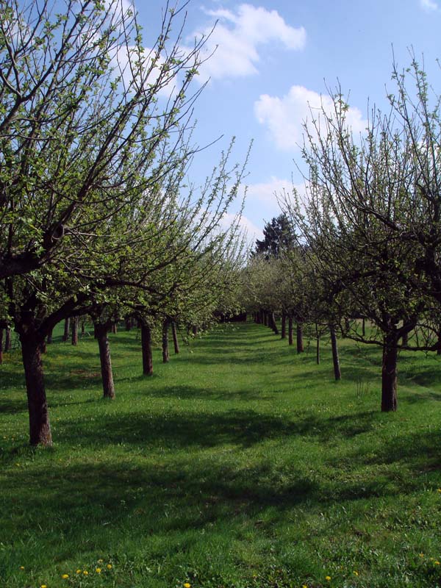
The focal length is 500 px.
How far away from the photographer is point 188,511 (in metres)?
8.45

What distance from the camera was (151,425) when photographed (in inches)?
623

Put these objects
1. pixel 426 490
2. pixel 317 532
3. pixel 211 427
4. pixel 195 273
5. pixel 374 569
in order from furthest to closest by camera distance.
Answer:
pixel 211 427 → pixel 195 273 → pixel 426 490 → pixel 317 532 → pixel 374 569

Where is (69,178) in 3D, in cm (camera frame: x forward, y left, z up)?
(705, 213, 162)

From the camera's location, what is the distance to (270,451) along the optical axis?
41.7 feet

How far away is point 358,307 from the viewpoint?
11172 mm

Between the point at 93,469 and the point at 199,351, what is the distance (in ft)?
103

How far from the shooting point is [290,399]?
66.8 feet

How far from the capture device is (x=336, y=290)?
1134 cm

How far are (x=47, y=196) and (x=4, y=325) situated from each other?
5.75 metres

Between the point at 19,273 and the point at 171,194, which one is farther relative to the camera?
the point at 171,194

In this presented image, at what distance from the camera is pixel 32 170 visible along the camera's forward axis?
6.76 meters

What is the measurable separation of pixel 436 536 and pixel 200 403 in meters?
13.4

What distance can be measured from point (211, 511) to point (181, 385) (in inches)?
638

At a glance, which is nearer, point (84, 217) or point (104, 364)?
point (84, 217)

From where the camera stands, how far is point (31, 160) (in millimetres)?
6328

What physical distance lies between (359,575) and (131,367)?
86.8ft

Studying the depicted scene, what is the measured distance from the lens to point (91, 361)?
113 feet

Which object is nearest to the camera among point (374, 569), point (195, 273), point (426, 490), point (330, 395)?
point (374, 569)

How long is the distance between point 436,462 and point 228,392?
12467 mm

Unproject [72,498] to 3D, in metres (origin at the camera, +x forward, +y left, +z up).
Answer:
(9.12, 2.70, -3.73)

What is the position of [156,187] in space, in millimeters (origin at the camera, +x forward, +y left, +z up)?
(8273, 1064, 1769)

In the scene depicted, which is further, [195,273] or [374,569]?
[195,273]
